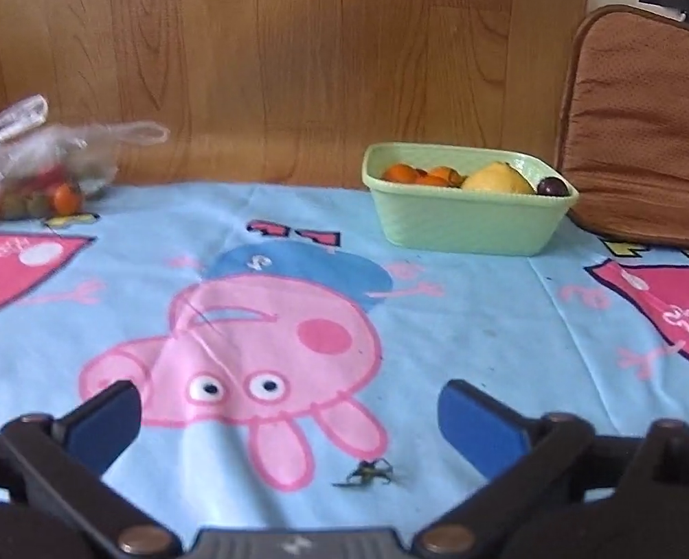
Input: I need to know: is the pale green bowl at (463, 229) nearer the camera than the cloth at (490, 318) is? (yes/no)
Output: no
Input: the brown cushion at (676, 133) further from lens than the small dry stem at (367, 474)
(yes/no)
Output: yes
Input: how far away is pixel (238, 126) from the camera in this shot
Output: 54.2 centimetres
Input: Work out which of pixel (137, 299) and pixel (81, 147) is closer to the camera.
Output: pixel (137, 299)
